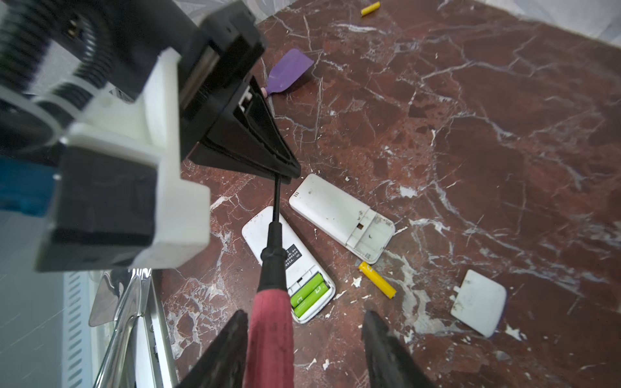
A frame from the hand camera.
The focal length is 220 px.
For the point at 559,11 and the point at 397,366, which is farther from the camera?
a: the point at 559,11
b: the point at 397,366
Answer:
a: the point at 559,11
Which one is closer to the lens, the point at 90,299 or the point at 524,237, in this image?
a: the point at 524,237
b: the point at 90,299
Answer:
a: the point at 524,237
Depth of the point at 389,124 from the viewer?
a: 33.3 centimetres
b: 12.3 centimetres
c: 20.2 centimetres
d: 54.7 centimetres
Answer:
a: 33.3 centimetres
